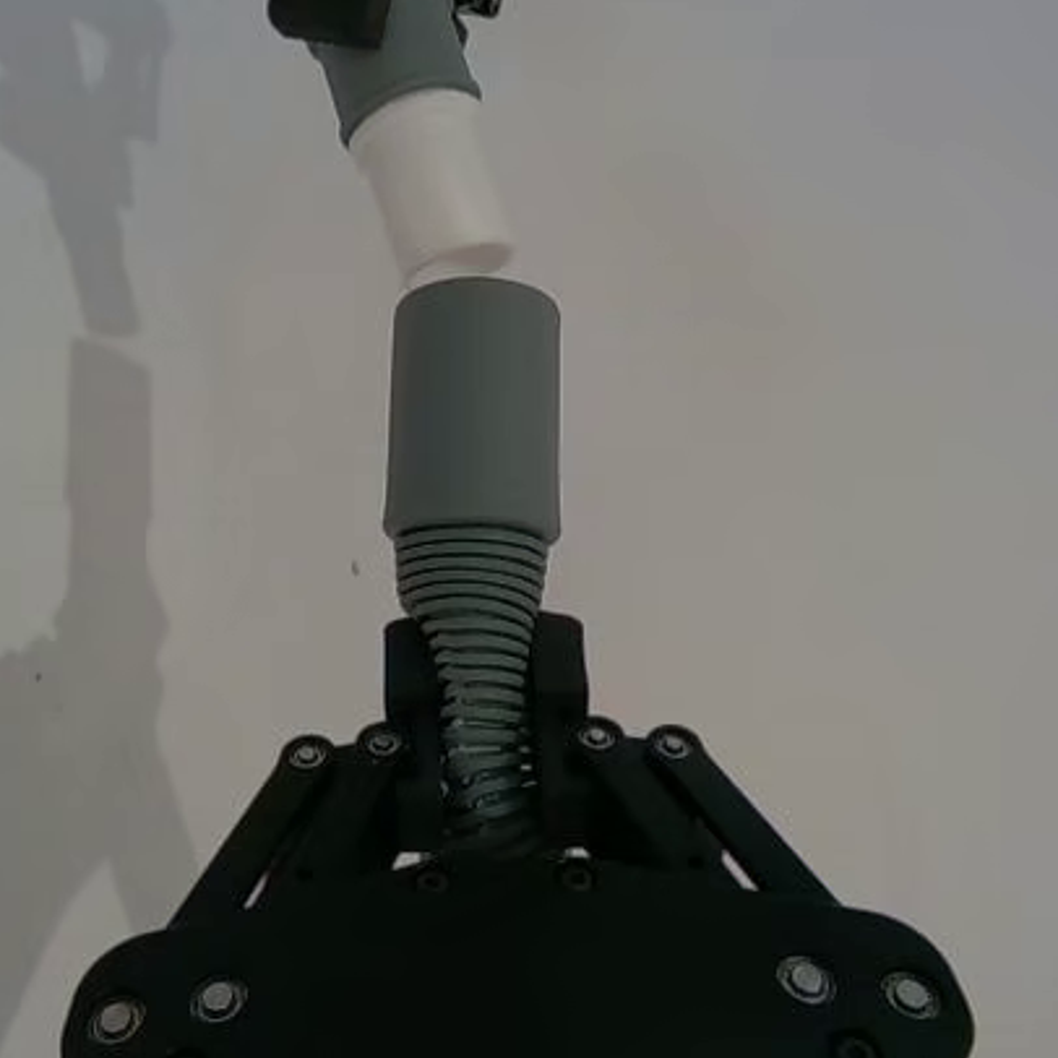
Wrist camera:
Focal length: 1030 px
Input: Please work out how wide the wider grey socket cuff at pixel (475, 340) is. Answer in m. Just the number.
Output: 0.028
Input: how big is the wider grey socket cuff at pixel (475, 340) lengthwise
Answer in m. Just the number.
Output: 0.043
